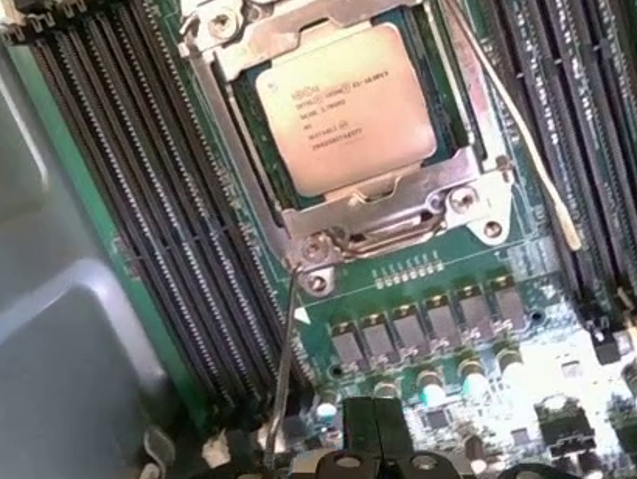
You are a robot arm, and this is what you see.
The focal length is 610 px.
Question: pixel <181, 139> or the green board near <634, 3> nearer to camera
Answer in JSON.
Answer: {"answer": "green board near <634, 3>"}

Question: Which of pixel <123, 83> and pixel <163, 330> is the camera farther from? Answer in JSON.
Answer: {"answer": "pixel <163, 330>"}

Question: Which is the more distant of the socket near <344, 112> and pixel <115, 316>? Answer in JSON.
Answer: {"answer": "pixel <115, 316>"}

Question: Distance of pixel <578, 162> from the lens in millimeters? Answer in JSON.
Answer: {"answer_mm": 168}

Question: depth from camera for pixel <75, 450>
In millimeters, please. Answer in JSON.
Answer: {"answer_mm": 168}

